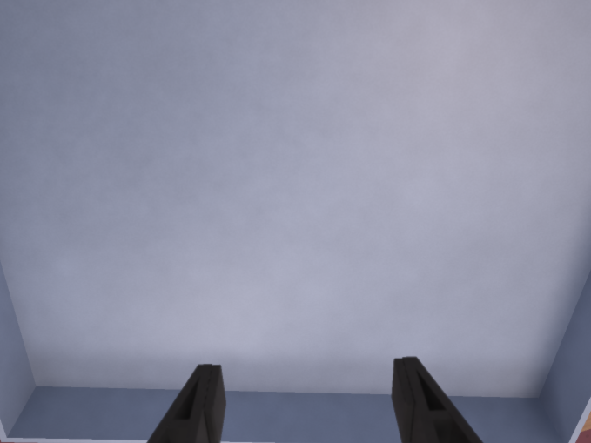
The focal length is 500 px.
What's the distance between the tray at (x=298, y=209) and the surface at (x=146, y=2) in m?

0.105 m

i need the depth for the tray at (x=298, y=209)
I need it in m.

0.231 m

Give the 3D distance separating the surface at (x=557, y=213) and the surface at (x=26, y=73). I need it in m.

0.239 m

